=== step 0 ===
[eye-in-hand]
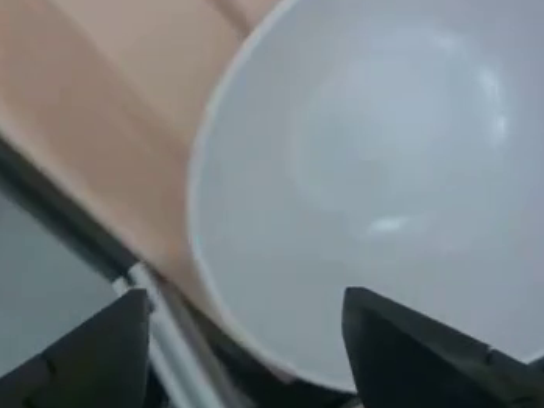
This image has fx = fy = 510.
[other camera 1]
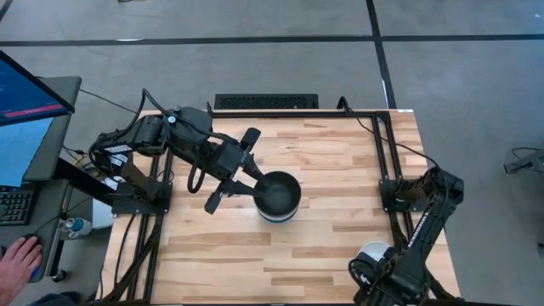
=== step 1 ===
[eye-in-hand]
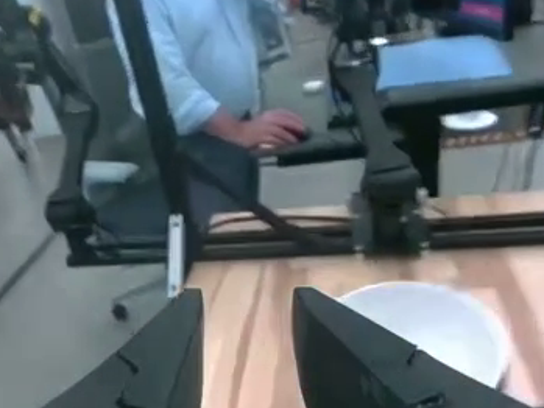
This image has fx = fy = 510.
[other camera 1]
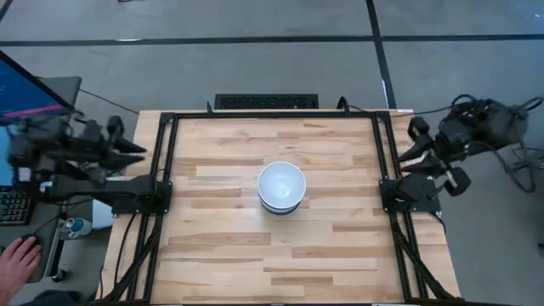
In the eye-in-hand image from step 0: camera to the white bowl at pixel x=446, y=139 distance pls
202 millimetres

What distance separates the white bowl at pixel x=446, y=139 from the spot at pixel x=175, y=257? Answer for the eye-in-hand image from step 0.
126 millimetres

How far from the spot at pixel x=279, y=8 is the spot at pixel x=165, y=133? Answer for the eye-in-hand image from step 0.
95 millimetres

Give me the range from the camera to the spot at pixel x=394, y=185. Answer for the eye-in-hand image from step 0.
208 millimetres

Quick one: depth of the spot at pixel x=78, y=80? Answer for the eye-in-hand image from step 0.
194 millimetres

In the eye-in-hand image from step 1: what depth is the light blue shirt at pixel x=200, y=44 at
1345 millimetres

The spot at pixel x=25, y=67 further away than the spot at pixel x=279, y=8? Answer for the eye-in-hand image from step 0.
Yes

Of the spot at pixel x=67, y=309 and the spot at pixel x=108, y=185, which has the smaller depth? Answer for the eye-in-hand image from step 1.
The spot at pixel x=108, y=185

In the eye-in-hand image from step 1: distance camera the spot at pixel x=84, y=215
979 millimetres

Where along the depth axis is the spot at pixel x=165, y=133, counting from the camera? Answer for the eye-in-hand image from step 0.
209 millimetres

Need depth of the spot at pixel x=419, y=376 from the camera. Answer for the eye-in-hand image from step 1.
71 millimetres

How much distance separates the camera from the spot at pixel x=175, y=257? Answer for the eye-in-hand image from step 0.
235 millimetres

